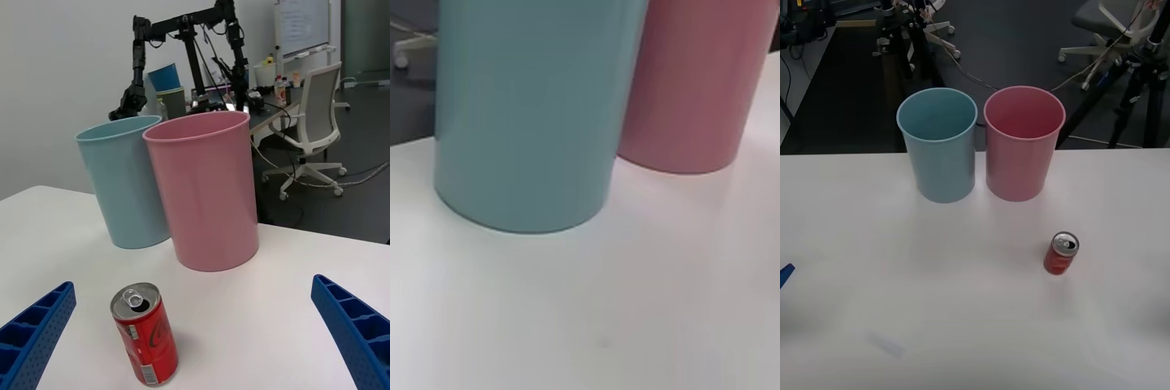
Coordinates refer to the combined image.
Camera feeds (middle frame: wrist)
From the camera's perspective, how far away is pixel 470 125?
42.3cm

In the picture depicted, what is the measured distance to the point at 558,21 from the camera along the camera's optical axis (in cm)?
36.8

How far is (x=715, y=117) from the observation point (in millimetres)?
542

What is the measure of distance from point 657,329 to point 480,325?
4.19 inches

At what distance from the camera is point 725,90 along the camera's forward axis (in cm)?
52.6

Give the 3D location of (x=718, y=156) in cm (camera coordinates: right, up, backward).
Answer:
(11.4, 3.4, -57.4)

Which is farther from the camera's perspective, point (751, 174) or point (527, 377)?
point (751, 174)

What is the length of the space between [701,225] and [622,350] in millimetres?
145

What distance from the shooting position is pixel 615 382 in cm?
38.3

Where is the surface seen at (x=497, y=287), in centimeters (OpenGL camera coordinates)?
(-5.4, -5.5, -42.0)

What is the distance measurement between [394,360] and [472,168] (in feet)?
0.429

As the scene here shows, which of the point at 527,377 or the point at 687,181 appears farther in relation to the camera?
the point at 687,181

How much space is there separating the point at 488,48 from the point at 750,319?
0.780 feet

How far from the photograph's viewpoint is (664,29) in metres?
0.492

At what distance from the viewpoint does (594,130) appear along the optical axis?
438 millimetres

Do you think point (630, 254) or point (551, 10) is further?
point (630, 254)

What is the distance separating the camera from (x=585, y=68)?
1.297 ft

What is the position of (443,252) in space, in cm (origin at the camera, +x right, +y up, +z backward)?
(-9.1, -3.6, -43.6)

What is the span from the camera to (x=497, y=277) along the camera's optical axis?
16.80 inches

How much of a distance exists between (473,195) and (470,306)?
81 millimetres

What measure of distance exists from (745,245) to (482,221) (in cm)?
19.2
